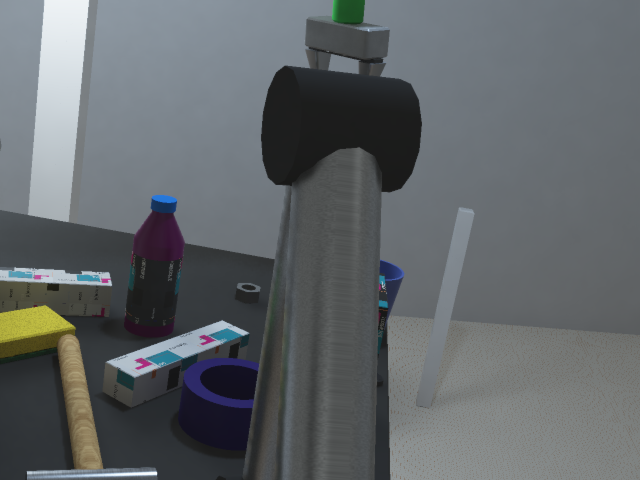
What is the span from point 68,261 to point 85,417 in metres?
0.479

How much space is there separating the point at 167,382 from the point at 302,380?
53.4cm

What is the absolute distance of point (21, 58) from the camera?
328.4 cm

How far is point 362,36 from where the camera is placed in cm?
132.6

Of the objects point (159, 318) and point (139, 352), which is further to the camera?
point (159, 318)

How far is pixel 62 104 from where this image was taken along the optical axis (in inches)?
90.19

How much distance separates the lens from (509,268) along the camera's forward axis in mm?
3936

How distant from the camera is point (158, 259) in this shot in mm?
1133

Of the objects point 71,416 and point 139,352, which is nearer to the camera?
point 71,416

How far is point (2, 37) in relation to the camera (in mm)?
3249

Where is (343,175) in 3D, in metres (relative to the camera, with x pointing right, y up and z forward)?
(0.014, 0.038, 0.567)

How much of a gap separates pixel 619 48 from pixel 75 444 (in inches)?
129.20

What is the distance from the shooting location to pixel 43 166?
234.0 centimetres

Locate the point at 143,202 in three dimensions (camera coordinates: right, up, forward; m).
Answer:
(-0.653, 0.139, 3.539)

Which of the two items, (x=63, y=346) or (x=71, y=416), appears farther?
(x=63, y=346)

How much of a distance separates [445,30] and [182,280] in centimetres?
243.1

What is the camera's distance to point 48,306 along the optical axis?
1.172 m
